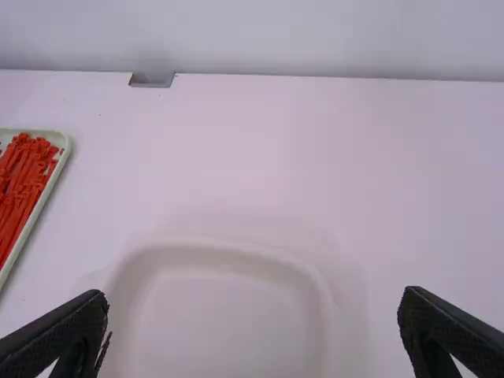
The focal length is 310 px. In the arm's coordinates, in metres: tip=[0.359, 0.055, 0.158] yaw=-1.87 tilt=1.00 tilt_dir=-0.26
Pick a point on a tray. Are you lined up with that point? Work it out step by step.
Tray: pixel (58, 139)
Going straight down, the gripper lands at: (270, 352)
Error right in the picture ≈ -0.260 m
Error up in the picture ≈ 0.241 m
Picture right, in the arm's axes = (cos(yaw), sin(yaw)) = (cos(-1.87), sin(-1.87)) = (-0.295, -0.956)
Picture up, in the arm's axes = (-sin(yaw), cos(yaw)) = (0.956, -0.295)
Move = error right × picture right + error up × picture up = -0.260 × (-0.295, -0.956) + 0.241 × (0.956, -0.295) = (0.307, 0.177) m
Goal = tip + move = (0.359, 0.055) + (0.307, 0.177) = (0.666, 0.232) m
Length of the move = √(0.307² + 0.177²) = 0.354 m
Lined up (within 0.02 m)? 0.354 ≥ 0.02, so no
